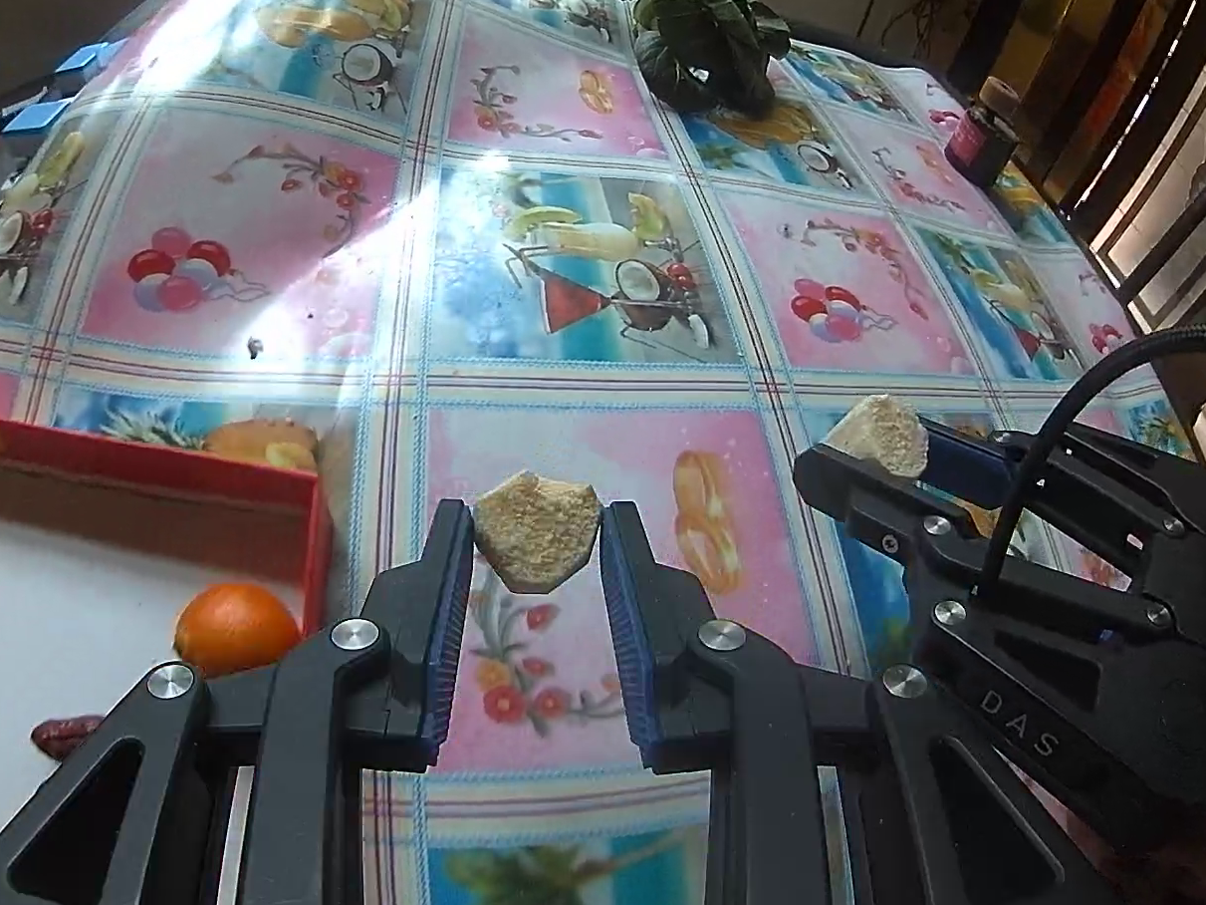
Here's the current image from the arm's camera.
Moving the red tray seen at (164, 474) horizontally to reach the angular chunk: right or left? right
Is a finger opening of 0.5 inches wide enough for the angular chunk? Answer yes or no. no
